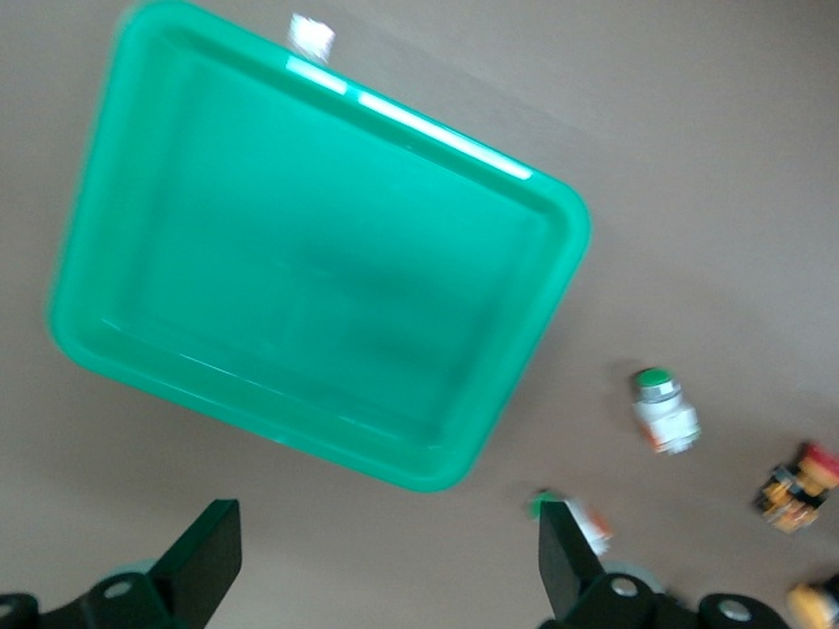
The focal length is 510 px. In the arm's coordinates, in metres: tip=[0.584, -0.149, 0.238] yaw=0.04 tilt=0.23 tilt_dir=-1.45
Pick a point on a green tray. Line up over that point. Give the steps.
Green tray: pixel (298, 261)
Where the gripper would land: (403, 299)
Error right in the image ≈ -0.081 m
Error up in the image ≈ 0.032 m
Image right, in the arm's axes = (cos(yaw), sin(yaw)) = (cos(0.04), sin(0.04)) = (0.999, 0.040)
Image up, in the arm's axes = (-sin(yaw), cos(yaw)) = (-0.040, 0.999)
Move = error right × image right + error up × image up = -0.081 × (0.999, 0.040) + 0.032 × (-0.040, 0.999) = (-0.082, 0.029) m
New position = tip + move = (0.584, -0.149) + (-0.082, 0.029) = (0.502, -0.120) m
Length of the move = √((-0.082)² + 0.029²) = 0.087 m
Lined up to begin with (within 0.02 m)? 0.087 ≥ 0.02, so no
